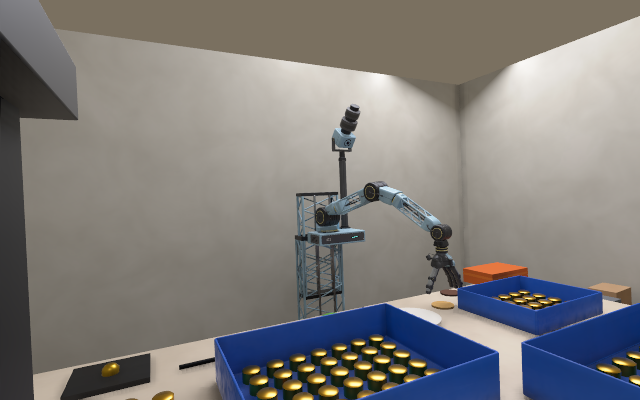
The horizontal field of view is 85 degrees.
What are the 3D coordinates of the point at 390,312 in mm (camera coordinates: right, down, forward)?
(279, 446, 1386)

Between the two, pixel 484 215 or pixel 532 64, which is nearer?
pixel 532 64

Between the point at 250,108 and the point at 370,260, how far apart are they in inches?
66.17

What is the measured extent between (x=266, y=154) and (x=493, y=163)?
2.164 m

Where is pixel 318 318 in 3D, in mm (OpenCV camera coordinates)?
(-6, 435, 1284)

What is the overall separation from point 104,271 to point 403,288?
2485 millimetres

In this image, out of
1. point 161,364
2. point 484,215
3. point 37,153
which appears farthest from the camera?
point 484,215

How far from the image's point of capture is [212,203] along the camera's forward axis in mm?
2590

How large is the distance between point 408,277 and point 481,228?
2.952ft

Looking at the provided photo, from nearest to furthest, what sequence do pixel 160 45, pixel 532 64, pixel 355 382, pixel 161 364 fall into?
pixel 355 382, pixel 161 364, pixel 160 45, pixel 532 64

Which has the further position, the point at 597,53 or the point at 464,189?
the point at 464,189

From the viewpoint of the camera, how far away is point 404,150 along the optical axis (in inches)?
132.57

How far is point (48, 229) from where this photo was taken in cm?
216.4

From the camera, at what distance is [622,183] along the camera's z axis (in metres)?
2.439

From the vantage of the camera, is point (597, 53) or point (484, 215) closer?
point (597, 53)

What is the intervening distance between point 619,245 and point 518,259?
79.1cm

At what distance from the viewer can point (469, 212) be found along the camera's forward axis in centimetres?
362.6

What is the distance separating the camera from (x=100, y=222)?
228.3cm

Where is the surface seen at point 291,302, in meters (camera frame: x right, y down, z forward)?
(-0.233, 0.838, 2.858)

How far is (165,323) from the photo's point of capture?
2449 millimetres

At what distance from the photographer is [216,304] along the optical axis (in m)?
2.600

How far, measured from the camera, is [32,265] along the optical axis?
212.9 cm

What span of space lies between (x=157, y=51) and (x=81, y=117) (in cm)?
67.1
